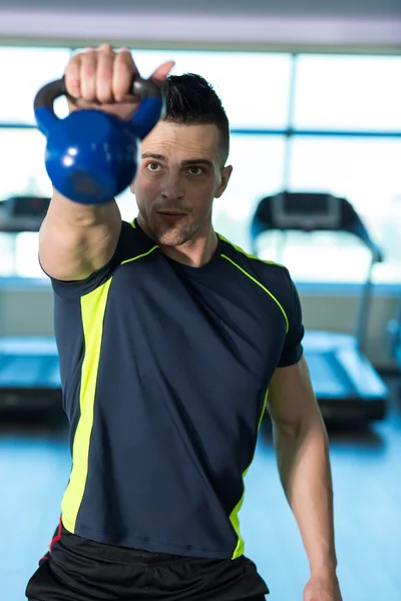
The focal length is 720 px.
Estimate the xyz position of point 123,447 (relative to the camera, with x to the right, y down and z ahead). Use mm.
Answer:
(-124, 238, 1164)

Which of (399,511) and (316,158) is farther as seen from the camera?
(316,158)

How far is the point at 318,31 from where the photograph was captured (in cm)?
486

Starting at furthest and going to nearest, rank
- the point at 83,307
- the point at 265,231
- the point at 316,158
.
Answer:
the point at 316,158, the point at 265,231, the point at 83,307

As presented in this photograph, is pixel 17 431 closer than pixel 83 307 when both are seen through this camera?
No

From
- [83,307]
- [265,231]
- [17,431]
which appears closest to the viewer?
[83,307]

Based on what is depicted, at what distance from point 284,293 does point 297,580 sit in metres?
1.57

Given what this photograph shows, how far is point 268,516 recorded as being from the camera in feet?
9.65

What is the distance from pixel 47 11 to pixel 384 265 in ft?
11.1

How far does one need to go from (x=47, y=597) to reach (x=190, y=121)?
2.70 ft

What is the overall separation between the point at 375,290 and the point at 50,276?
4367 mm

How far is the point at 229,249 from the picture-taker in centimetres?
135

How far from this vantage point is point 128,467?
3.83ft

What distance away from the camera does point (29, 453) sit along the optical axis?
346 cm

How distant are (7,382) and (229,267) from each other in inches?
111

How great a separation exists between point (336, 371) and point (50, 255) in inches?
136

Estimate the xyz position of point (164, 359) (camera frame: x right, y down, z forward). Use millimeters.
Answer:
(-58, 95, 1163)

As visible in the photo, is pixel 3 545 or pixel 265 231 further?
pixel 265 231

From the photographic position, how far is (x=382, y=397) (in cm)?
382

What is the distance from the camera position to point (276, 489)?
10.4 ft

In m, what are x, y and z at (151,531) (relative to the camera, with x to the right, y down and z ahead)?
(-0.08, 0.38, 1.17)

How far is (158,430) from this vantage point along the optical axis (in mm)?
1156

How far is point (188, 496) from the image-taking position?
1179 mm
